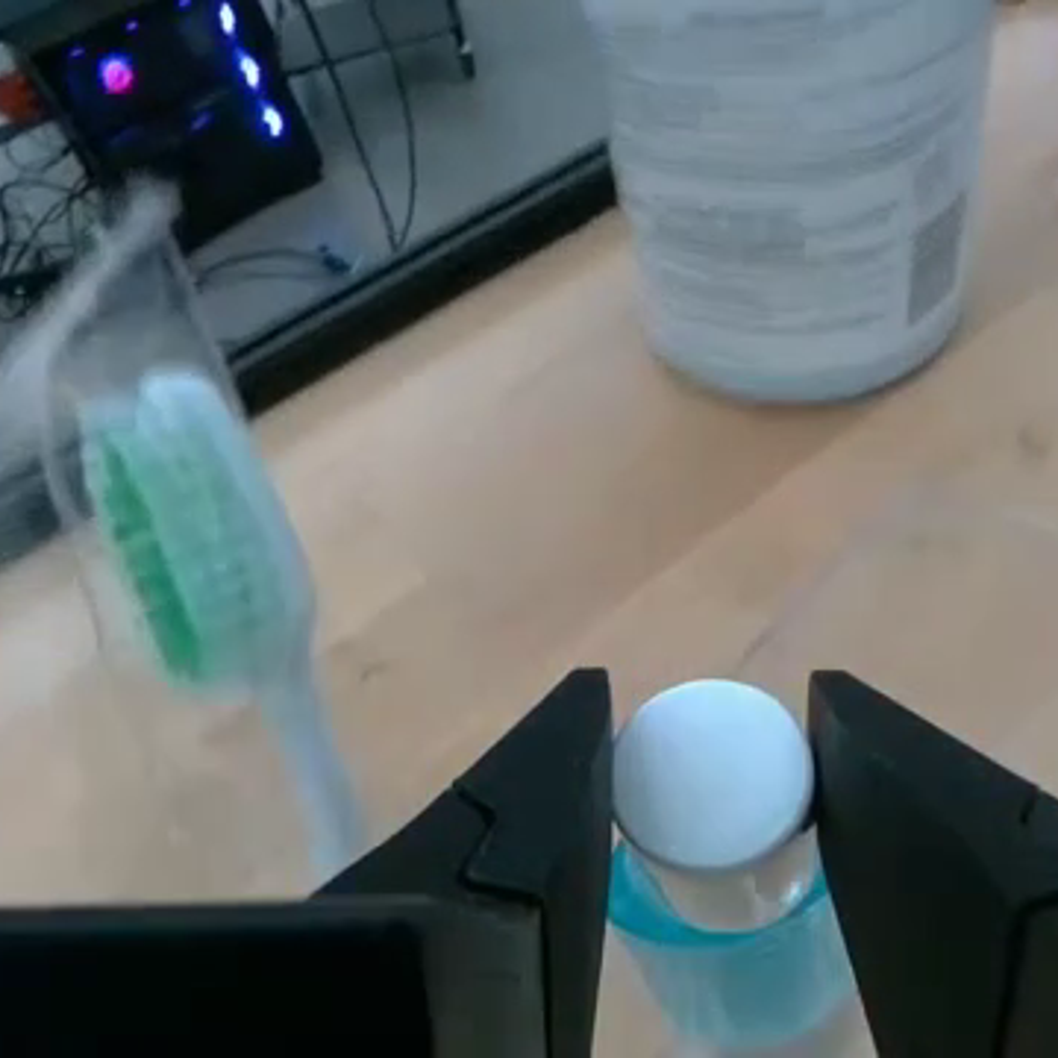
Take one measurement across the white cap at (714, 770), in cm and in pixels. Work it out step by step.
Physical span ~ 2.0 cm
Opposite edges: (714, 680), (714, 871)
Span in the image = 871 - 680 = 191 px
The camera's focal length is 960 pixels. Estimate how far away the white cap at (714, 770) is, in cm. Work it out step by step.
Distance from the camera = focal length * physical span / span in the image = 960 * 2.0 / 191 = 10.1 cm
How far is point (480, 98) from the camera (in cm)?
244.0
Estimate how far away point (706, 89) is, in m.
0.224
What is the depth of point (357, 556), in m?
0.286
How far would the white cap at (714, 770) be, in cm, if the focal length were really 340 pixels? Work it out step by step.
Distance from the camera = focal length * physical span / span in the image = 340 * 2.0 / 191 = 3.6 cm
